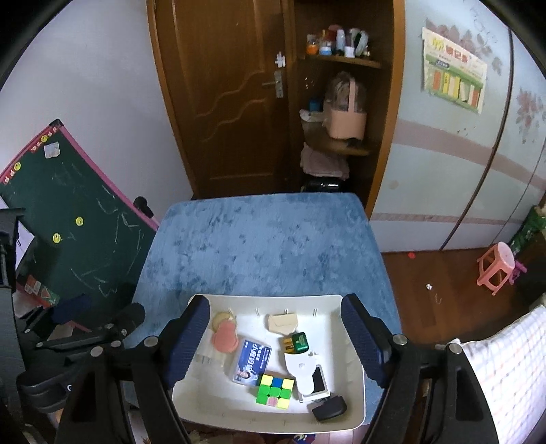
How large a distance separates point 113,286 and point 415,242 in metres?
1.601

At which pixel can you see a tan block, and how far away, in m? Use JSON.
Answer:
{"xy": [282, 323], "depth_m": 0.404}

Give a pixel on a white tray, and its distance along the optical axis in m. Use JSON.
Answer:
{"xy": [351, 406], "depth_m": 0.264}

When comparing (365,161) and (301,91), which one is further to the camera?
(301,91)

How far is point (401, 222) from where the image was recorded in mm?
1055

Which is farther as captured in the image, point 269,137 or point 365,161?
point 269,137

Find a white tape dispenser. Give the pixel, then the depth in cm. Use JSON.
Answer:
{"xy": [305, 372], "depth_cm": 30.8}

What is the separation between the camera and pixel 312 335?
1.266 feet

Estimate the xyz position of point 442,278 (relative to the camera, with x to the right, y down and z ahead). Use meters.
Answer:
(1.154, 0.258, 1.104)

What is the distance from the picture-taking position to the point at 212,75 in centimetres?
96.9

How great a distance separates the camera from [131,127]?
0.813m

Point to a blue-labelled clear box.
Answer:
[252,361]

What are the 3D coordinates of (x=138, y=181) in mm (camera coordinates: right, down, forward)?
(-771, -333, 962)

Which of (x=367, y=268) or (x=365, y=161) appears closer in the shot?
(x=367, y=268)

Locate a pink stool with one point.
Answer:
(497, 272)

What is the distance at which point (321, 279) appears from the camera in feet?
1.535

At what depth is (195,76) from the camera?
95.7 centimetres

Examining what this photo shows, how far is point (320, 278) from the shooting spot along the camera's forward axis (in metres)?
0.469

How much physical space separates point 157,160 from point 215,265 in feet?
3.386

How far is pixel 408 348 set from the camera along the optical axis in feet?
0.229

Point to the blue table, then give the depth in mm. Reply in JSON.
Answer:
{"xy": [259, 246], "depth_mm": 541}

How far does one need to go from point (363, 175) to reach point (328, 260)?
64.7 cm

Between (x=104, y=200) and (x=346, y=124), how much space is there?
3.320 feet
